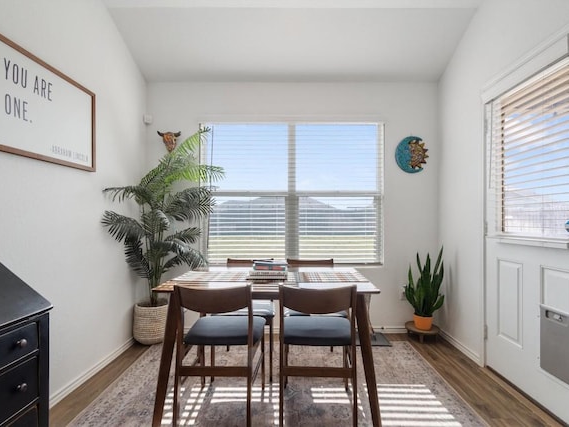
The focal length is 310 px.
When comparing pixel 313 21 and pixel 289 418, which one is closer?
pixel 289 418

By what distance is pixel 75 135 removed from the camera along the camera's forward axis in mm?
2279

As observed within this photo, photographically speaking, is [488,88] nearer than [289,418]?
No

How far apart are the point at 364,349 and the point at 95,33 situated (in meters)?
3.06

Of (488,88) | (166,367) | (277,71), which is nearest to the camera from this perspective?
(166,367)

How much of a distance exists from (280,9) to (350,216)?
210 centimetres

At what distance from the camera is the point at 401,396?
2.12 m

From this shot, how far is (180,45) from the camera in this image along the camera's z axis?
3019 millimetres

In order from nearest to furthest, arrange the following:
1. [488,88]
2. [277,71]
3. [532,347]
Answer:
[532,347] → [488,88] → [277,71]

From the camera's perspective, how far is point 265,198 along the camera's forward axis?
3489 millimetres

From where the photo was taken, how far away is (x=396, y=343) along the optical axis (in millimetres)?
3050

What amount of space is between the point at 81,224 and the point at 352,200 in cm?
253

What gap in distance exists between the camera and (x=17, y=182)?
5.93ft

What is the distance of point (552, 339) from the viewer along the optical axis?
1886 millimetres

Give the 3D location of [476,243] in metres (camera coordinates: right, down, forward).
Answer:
(1.62, 0.25, 2.66)

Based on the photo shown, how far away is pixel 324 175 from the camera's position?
346 centimetres

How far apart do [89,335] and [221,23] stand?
9.31 ft

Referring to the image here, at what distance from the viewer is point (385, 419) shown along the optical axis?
1.88m

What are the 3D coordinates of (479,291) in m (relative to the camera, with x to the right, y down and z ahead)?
(1.62, 0.65, 2.61)

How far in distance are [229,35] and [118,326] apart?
2.84 m

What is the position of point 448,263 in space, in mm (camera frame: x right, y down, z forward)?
(1639, 499, 3146)

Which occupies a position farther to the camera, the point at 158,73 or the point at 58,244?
the point at 158,73

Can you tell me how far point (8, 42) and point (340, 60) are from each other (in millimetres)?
2578
